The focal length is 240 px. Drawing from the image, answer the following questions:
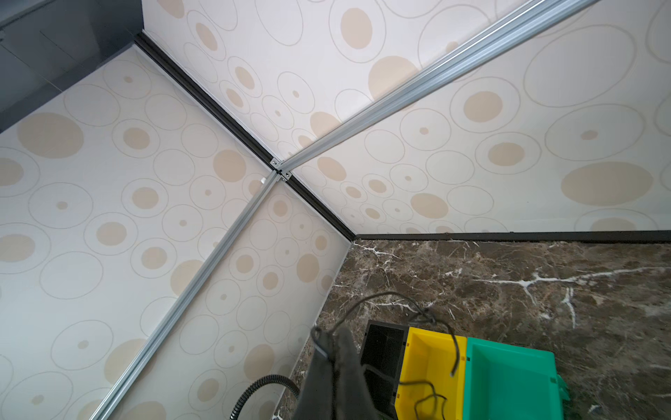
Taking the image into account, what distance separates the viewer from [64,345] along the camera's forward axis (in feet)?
1.798

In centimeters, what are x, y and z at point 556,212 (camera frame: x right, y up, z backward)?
(46.8, -1.0, -49.5)

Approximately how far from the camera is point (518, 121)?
0.398 metres

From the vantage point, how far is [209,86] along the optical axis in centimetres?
72.0

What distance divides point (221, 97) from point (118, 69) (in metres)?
0.262

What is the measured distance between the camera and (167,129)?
27.81 inches

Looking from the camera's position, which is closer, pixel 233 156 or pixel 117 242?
pixel 117 242

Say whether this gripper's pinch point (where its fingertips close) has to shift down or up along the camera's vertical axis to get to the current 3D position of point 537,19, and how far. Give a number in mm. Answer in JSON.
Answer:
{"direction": "up", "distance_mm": 252}

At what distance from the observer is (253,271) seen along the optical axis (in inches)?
32.17

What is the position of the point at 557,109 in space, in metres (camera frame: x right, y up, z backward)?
(0.339, 0.140, -0.358)

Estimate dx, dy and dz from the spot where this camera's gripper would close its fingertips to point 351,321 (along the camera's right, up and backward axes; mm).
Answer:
(52, -290, -658)

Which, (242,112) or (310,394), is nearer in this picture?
(310,394)

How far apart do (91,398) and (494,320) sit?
3.109ft

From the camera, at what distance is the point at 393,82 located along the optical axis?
44.0 centimetres

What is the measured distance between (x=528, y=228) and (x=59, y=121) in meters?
1.162

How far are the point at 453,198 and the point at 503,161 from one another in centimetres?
15.9

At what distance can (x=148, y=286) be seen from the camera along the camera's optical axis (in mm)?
645

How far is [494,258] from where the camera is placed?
55.9 centimetres

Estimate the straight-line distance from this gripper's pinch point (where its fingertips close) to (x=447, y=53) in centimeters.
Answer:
42.3

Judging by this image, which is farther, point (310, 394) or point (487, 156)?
point (487, 156)

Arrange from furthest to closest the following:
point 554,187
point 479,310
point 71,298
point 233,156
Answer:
point 233,156, point 71,298, point 479,310, point 554,187

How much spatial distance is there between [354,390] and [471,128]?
19.55 inches

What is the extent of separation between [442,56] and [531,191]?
0.329 m

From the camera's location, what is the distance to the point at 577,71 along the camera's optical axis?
1.026 ft

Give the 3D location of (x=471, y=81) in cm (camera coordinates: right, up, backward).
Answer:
(22.2, 19.4, -38.2)

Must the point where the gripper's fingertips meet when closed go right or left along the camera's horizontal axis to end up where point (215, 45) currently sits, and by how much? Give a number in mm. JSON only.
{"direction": "left", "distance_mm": 294}

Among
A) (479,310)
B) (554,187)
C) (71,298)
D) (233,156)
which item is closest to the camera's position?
(554,187)
